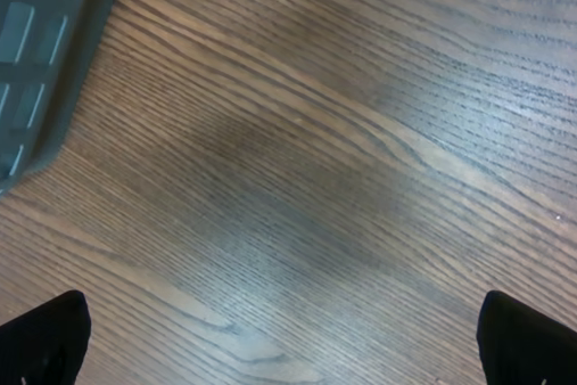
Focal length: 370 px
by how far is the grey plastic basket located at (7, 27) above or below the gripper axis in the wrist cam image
62 mm up relative to the gripper axis.
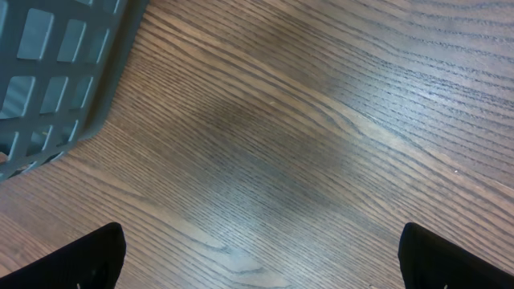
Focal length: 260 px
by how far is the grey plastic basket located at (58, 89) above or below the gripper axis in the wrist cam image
27 mm up relative to the gripper axis.
